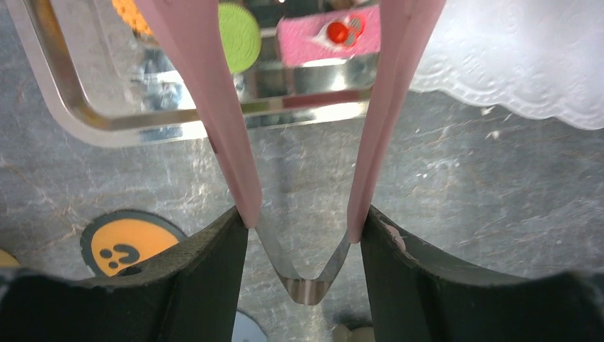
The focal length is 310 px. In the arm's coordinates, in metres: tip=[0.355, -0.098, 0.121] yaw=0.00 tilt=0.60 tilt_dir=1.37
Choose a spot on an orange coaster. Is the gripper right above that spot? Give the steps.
Orange coaster: at (129, 235)
Going straight down, the gripper lands at: (285, 156)
Gap right in the picture: about -0.132 m
Gap up in the picture: about -0.062 m
Picture right, in the arm's axes = (cos(yaw), sin(yaw)) = (cos(0.00), sin(0.00)) = (1.000, 0.000)
Picture up, in the arm's axes = (-sin(yaw), cos(yaw)) = (0.000, 1.000)
Move = gap right * picture right + gap up * picture up = -0.132 * (1.000, 0.000) + (-0.062) * (0.000, 1.000) = (-0.132, -0.062) m
Goal = tip + move = (0.355, -0.098) + (-0.132, -0.062) = (0.223, -0.160) m
Length of the move = sqrt((-0.132)^2 + (-0.062)^2) = 0.146 m
Lined up (within 0.02 m)? 0.146 >= 0.02, so no
